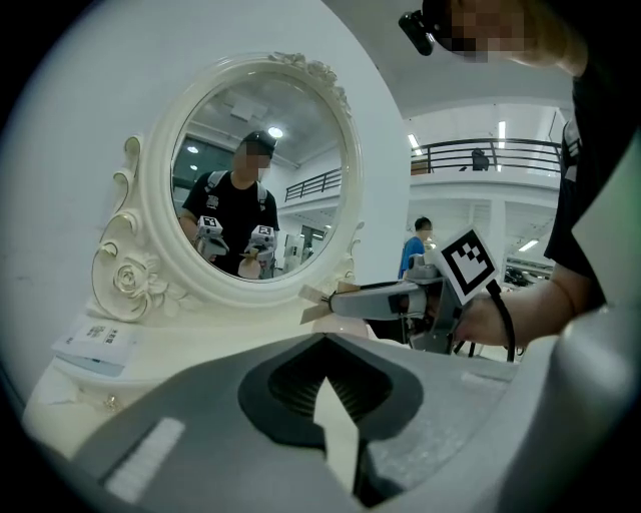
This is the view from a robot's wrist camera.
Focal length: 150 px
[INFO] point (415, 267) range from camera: 0.177m
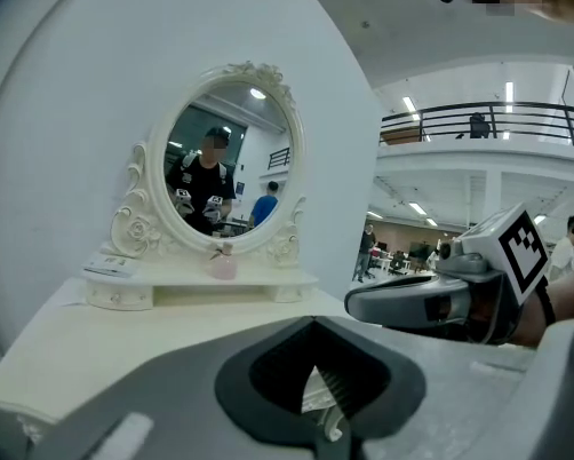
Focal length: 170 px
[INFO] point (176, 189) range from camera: 0.489m
